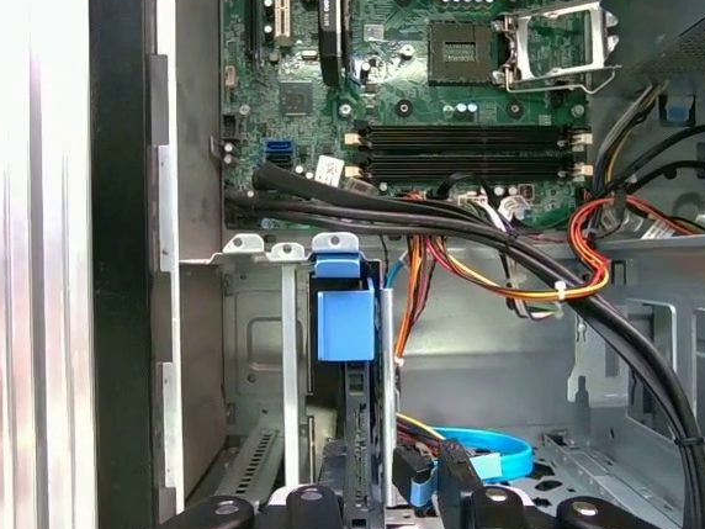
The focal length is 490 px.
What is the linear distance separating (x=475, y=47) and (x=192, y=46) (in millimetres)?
181

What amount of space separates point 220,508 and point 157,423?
0.253 ft

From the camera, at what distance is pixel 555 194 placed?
32.6 centimetres

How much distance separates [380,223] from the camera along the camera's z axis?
0.840ft

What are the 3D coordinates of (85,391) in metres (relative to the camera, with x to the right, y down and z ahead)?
(-0.185, 0.088, 0.342)

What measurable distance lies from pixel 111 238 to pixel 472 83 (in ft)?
0.828

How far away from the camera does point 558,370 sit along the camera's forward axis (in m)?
0.344

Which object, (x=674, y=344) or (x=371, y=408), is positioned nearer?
(x=371, y=408)

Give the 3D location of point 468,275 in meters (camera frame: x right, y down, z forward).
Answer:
(0.062, 0.006, 0.258)

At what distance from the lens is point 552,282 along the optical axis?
0.828 ft

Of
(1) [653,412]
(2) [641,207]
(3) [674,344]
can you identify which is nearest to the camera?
(3) [674,344]

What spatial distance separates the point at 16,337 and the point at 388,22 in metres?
0.334

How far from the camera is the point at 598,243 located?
306 millimetres

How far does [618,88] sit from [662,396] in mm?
213

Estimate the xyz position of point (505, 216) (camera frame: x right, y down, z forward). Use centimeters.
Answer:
(9.9, -3.1, 31.2)

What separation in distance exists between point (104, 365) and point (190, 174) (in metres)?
0.130

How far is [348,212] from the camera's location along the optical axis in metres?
0.252

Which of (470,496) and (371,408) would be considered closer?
(470,496)

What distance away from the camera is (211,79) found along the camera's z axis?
0.305m

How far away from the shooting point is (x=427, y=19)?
32.5 cm

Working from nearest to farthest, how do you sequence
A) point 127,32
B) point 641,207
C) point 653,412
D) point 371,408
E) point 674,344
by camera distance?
point 127,32
point 371,408
point 674,344
point 641,207
point 653,412

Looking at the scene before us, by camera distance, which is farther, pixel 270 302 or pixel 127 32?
pixel 270 302

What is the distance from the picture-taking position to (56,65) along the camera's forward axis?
340 millimetres
